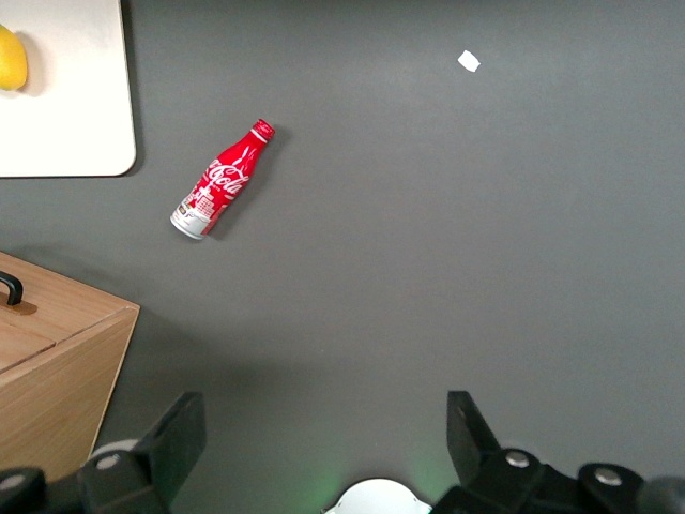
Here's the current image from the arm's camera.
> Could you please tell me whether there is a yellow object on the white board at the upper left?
Yes, there is.
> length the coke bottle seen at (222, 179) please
around 7.4 inches
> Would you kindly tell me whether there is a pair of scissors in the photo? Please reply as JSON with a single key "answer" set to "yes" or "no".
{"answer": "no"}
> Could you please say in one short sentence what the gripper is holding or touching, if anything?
The gripper is not holding or touching anything.
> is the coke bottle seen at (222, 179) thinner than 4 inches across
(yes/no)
yes
